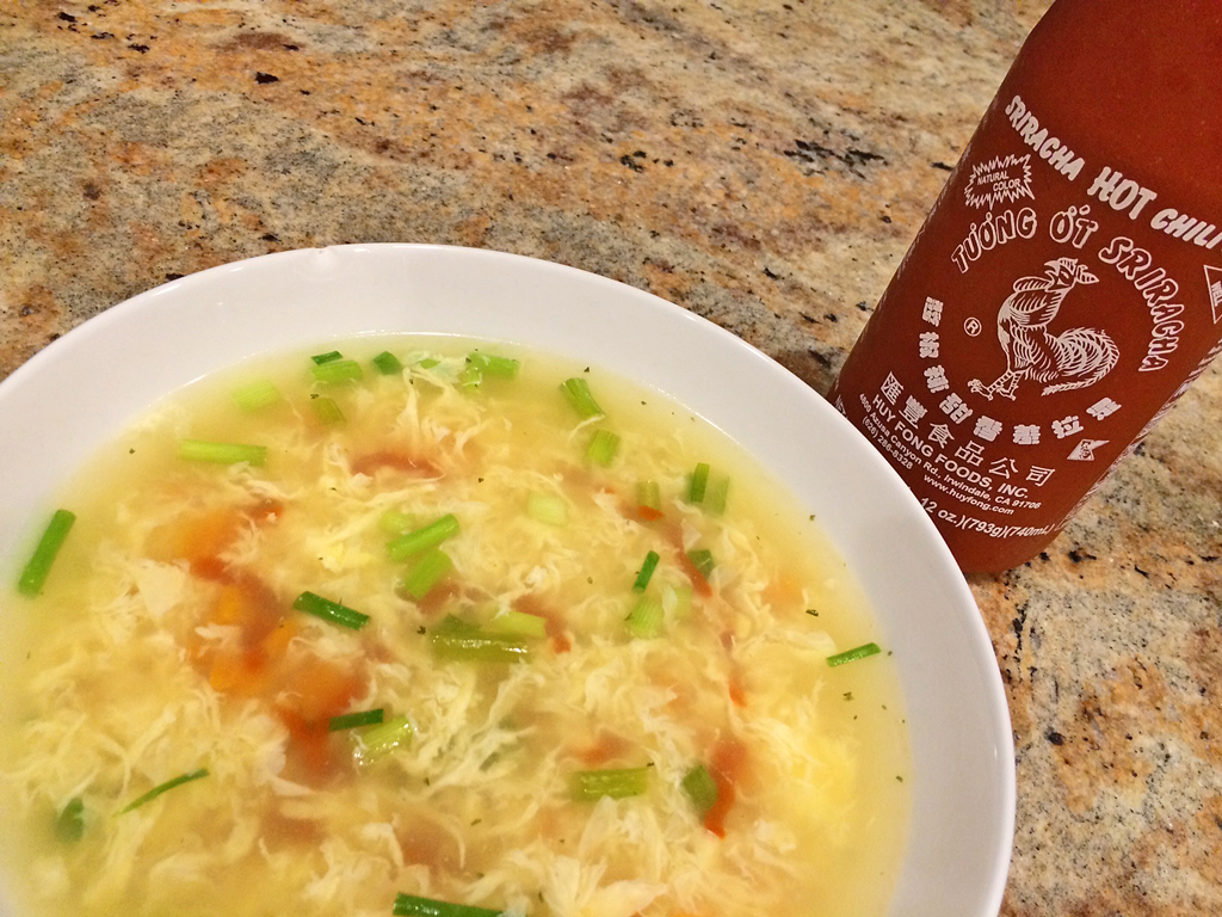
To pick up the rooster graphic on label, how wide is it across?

2.6 centimetres, roughly.

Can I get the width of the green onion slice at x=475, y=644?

Close to 0.7 centimetres.

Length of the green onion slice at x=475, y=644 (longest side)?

Around 2.1 centimetres long.

